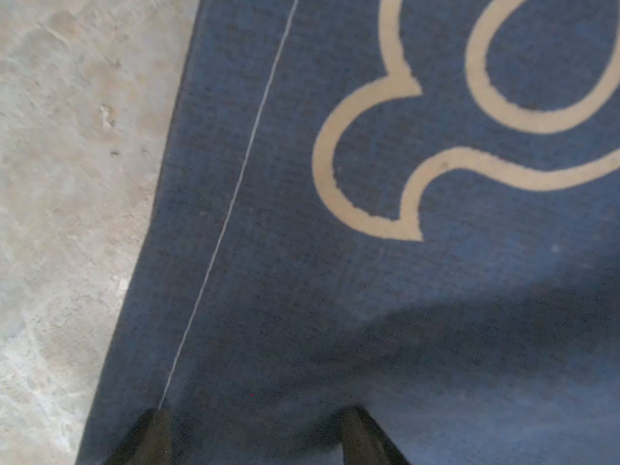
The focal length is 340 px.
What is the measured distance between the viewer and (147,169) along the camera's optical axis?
0.080 m

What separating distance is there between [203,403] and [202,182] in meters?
0.055

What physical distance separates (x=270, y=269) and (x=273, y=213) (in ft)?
0.042

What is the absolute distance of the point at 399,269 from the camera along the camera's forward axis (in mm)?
85

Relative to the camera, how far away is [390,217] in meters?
0.082

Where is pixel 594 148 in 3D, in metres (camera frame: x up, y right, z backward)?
(0.017, 0.060, -0.082)

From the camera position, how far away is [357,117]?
0.250 feet

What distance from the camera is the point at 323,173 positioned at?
7.9 cm

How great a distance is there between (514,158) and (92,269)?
0.105m

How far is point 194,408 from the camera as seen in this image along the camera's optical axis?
9.1 cm

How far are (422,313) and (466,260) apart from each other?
16mm

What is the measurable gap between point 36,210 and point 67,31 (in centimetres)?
4.1

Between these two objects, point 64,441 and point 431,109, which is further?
point 64,441

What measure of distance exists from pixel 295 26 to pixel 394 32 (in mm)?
20

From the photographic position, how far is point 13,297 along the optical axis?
0.281ft

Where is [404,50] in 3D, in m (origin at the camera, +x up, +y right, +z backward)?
(0.035, 0.019, -0.073)

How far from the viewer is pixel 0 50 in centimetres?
6.8

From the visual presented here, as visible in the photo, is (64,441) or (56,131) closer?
(56,131)

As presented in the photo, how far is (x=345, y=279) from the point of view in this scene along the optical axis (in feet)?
0.277

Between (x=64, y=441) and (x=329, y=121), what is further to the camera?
(x=64, y=441)

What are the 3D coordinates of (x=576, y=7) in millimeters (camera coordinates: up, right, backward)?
(41, 51, -73)
